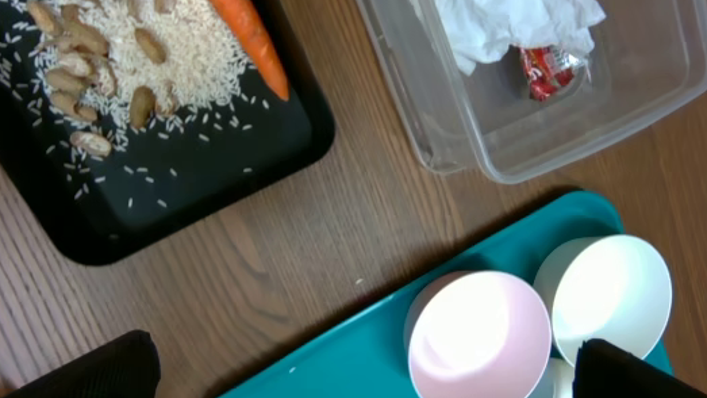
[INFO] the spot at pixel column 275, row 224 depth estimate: 331 millimetres
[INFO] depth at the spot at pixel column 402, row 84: 341 millimetres
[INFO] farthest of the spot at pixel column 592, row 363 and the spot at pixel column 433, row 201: The spot at pixel column 433, row 201
